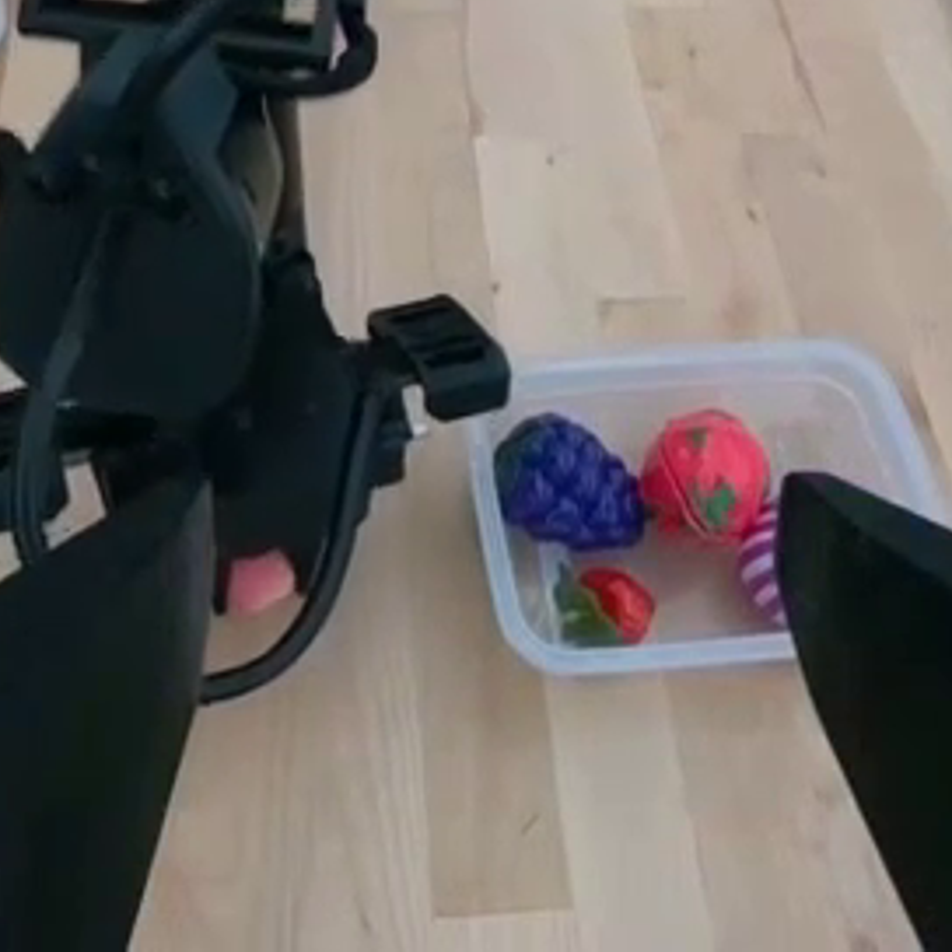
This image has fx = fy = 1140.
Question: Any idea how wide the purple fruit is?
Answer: 52mm

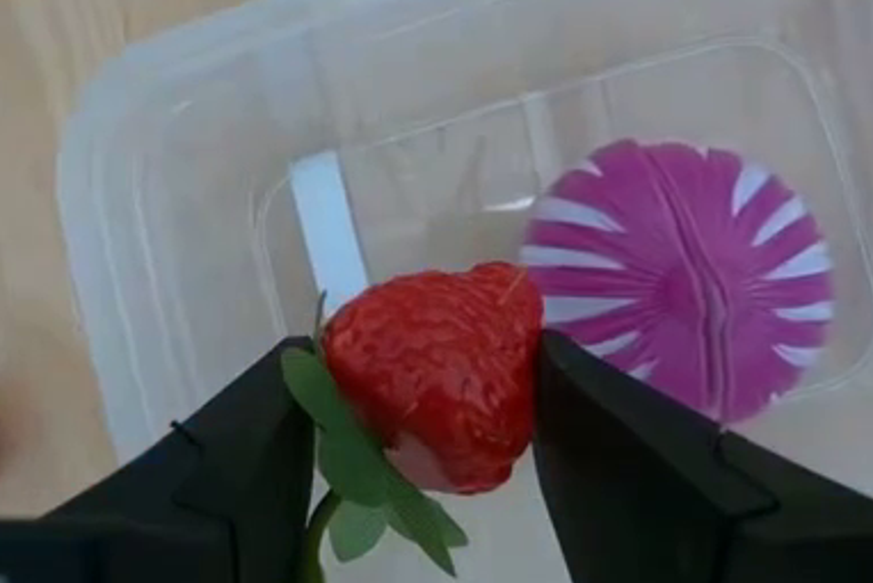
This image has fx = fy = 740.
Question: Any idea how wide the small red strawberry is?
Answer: 26mm

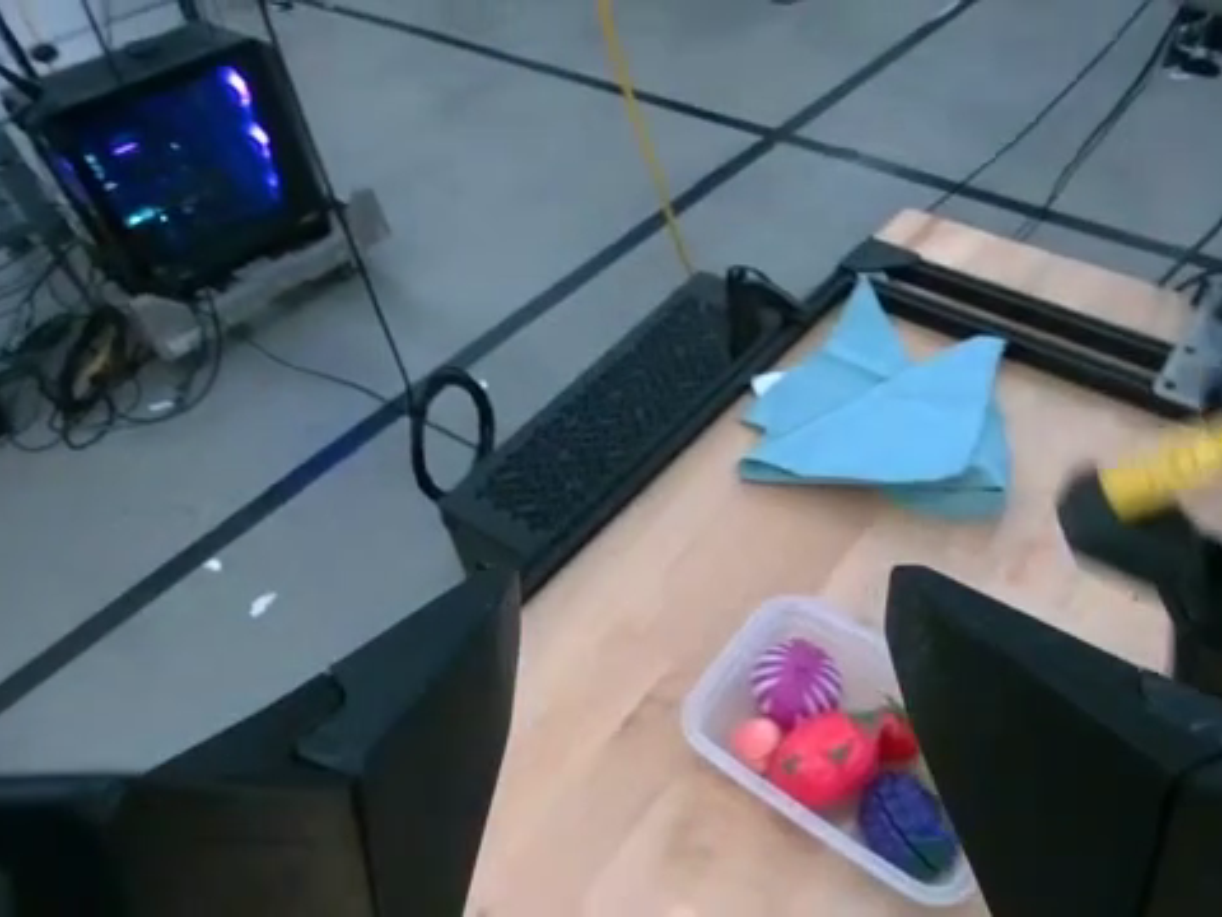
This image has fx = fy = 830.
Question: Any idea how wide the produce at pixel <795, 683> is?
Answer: 53mm

